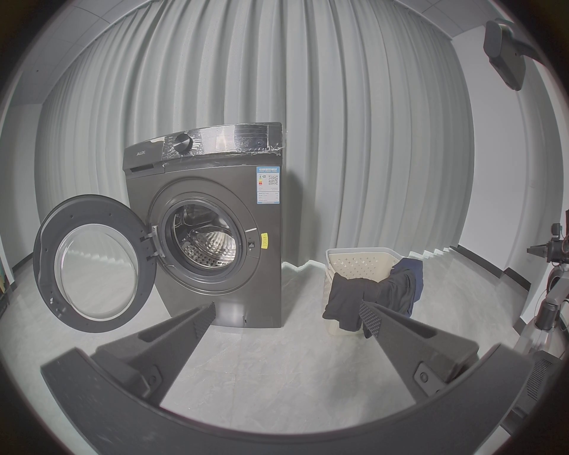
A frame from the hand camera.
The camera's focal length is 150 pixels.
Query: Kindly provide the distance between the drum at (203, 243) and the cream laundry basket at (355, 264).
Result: 0.835 m
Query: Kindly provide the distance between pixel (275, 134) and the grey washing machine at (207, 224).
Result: 0.621 m
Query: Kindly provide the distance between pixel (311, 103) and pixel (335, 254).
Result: 0.912 m
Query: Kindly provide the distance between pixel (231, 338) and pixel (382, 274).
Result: 0.837 m
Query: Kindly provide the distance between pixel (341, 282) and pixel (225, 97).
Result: 1.234 m
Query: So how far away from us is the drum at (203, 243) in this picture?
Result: 0.811 m
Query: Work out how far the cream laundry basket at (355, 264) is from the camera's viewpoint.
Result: 0.748 m
